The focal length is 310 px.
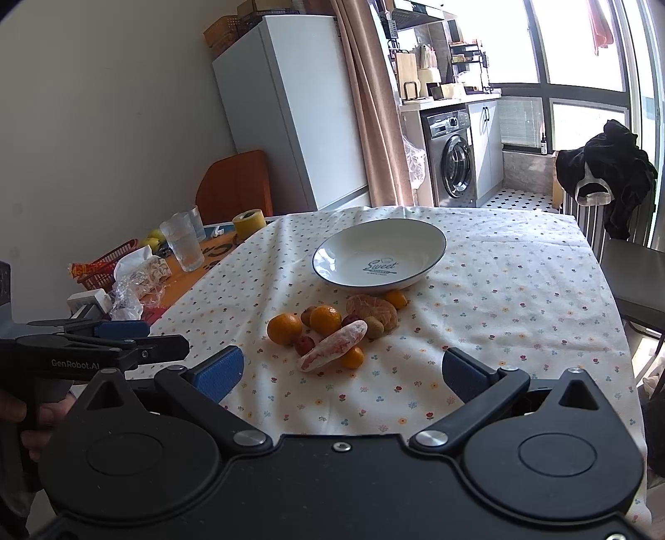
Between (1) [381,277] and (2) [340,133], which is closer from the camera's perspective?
(1) [381,277]

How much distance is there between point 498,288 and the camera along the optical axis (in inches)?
15.06

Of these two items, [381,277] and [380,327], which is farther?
[381,277]

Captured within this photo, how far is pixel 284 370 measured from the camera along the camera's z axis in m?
0.35

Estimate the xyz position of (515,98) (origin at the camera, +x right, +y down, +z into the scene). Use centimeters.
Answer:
(156.6, -158.6, 212.5)

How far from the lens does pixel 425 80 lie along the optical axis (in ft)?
6.12

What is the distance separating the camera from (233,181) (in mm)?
1334

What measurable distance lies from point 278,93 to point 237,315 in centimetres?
97.0

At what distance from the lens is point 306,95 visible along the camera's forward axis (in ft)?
3.56

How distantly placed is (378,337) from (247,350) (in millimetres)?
175

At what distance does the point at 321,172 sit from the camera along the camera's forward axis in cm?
124.0

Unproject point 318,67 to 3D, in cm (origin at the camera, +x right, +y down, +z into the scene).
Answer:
(-9.7, -86.2, 107.5)

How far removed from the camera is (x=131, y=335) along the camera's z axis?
9.73 inches

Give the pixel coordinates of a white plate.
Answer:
(432, 249)

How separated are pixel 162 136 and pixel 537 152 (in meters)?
2.88

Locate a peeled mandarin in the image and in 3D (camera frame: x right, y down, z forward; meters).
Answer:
(370, 309), at (0.037, 0.043, 0.384)

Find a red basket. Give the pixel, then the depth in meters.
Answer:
(99,270), 0.652 meters

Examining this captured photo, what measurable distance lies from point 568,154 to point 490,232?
88.5cm

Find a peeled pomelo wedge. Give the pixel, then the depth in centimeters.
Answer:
(334, 351), 31.1 centimeters

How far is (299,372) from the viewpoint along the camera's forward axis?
338mm

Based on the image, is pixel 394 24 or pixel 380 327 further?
pixel 394 24
